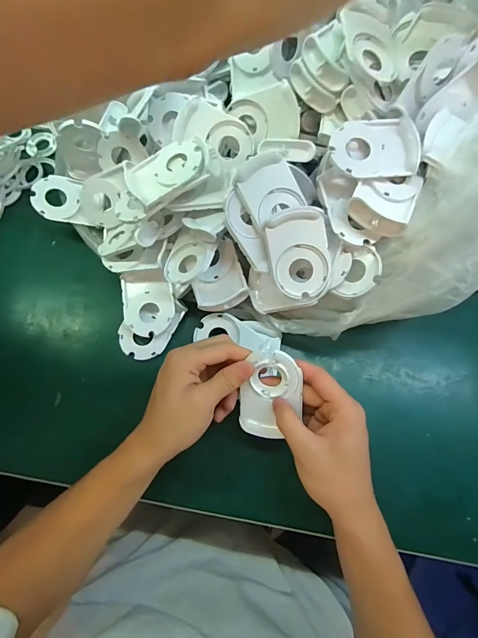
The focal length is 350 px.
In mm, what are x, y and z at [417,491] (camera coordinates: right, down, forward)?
(178, 173, 351)

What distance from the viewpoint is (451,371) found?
1.285 feet

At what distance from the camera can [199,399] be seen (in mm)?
287

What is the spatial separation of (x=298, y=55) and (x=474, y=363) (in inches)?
17.61

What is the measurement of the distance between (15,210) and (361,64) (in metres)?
0.441

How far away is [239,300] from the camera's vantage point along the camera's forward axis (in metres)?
0.380

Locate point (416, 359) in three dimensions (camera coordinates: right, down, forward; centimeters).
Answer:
(19.9, 4.6, 39.4)

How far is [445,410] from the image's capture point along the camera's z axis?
37.8 cm

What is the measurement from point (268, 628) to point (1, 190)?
2.032 feet

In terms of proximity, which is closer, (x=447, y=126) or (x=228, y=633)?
(x=447, y=126)

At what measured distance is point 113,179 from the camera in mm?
409

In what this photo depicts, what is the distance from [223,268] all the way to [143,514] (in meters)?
0.355

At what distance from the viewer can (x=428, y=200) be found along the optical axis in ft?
1.058

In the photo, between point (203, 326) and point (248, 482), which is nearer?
point (248, 482)

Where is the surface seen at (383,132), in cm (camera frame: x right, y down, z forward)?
(13.4, -17.3, 32.6)

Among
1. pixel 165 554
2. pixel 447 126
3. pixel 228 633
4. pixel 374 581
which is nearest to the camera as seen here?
pixel 374 581

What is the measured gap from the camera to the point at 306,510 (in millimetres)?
334

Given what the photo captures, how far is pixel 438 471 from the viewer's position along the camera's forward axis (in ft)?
1.174

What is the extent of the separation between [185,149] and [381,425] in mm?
352

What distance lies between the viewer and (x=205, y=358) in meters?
0.300

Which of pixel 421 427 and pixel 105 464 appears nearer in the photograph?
pixel 105 464

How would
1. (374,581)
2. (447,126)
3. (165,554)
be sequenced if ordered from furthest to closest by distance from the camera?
(165,554) → (447,126) → (374,581)

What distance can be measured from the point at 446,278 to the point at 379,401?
149mm
